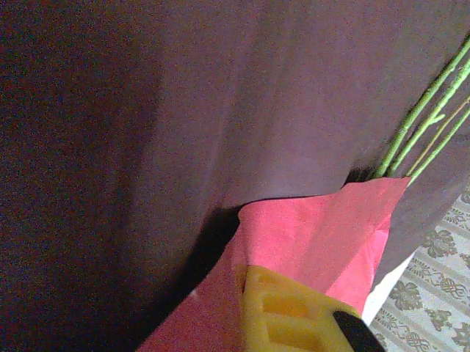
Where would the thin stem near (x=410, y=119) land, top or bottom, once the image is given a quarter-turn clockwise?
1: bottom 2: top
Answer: 1
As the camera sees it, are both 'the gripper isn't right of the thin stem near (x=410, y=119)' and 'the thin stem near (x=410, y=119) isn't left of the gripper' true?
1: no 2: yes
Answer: 2
